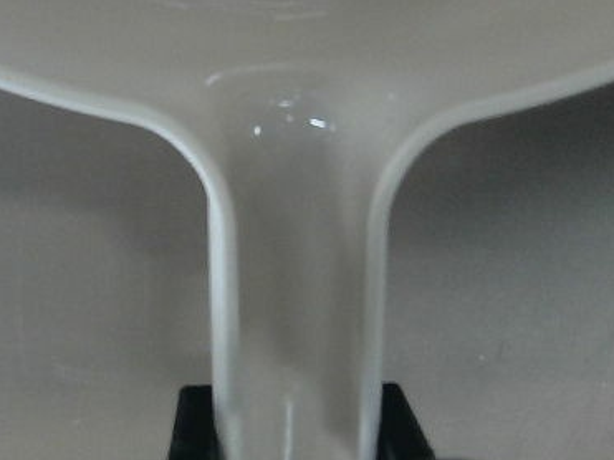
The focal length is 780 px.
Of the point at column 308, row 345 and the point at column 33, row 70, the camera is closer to the point at column 33, row 70.
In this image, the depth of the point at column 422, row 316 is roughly 223 mm.
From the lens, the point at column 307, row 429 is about 160 mm away.
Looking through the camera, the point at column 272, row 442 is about 158 mm away.
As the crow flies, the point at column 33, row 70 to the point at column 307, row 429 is 89 mm.
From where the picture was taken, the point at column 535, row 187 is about 209 mm away.
